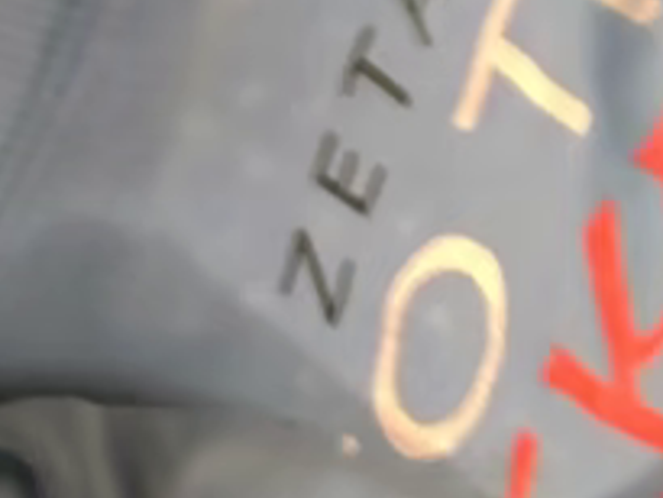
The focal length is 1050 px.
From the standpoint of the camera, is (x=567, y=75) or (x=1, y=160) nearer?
(x=1, y=160)

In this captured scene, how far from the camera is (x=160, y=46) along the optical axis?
0.474 ft

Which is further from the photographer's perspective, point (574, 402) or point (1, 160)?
point (574, 402)

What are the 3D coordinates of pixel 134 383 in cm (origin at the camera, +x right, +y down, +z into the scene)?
(-2.9, 1.9, 14.8)

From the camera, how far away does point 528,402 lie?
21.0 centimetres

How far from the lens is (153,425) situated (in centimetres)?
13.4

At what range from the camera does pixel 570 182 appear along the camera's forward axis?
21.1 centimetres

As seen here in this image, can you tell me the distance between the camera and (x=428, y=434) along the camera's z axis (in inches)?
7.57

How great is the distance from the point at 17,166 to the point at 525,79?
10.1cm

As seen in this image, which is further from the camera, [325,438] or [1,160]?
[325,438]

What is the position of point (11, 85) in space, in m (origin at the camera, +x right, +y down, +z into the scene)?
(-0.041, -0.021, 0.130)

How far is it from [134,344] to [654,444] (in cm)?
13.8

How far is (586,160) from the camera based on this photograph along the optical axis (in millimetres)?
213

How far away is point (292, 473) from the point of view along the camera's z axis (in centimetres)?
14.8

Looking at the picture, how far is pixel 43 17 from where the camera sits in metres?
0.132

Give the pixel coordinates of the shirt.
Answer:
(169, 105)

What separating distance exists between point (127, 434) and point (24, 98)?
4.5cm

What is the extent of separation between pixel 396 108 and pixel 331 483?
6.2 cm
